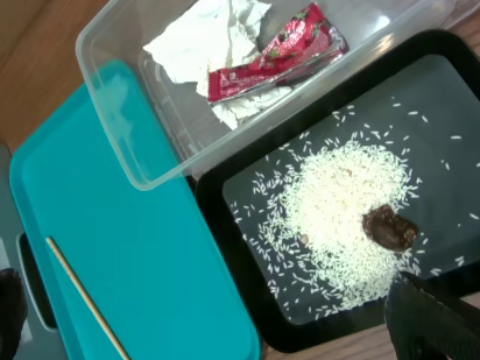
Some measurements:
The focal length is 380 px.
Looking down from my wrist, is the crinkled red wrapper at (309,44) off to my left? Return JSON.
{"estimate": false}

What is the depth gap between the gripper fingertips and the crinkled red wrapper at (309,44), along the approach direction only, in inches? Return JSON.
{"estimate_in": 11.4}

